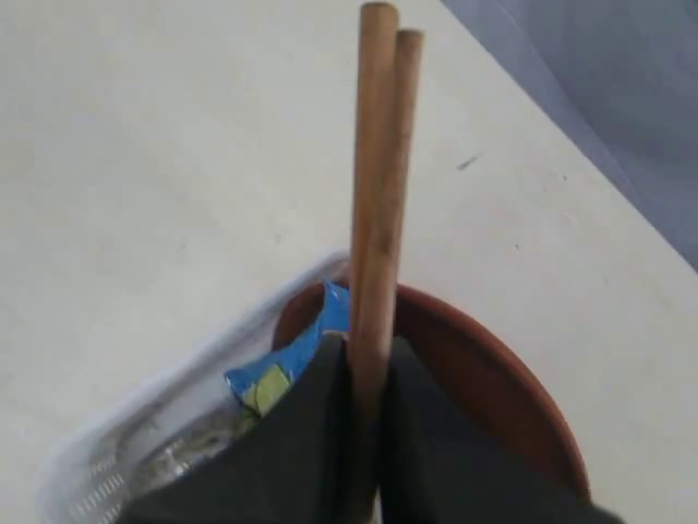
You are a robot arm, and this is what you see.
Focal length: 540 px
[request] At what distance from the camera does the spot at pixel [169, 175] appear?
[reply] about 11.7in
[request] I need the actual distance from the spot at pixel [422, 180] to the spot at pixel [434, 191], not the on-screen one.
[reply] about 0.4in
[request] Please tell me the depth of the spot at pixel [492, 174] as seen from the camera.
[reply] about 13.9in
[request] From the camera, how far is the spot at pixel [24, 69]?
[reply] about 11.3in
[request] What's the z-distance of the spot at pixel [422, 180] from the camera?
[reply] about 13.3in
